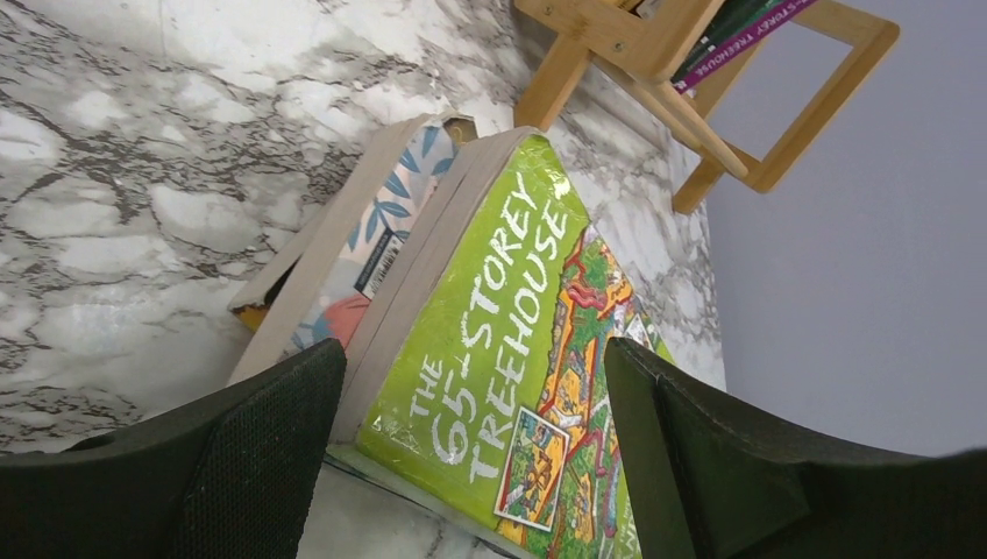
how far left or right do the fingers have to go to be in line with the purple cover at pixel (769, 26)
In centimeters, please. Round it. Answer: Right: 22 cm.
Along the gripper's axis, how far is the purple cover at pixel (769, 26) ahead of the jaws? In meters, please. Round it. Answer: 0.32 m.
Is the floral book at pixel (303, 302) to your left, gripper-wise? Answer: Yes.
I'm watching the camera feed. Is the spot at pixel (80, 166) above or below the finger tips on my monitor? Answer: Above.
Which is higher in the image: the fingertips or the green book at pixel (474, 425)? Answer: The fingertips.
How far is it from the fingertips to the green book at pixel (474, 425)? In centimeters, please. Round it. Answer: 3 cm.
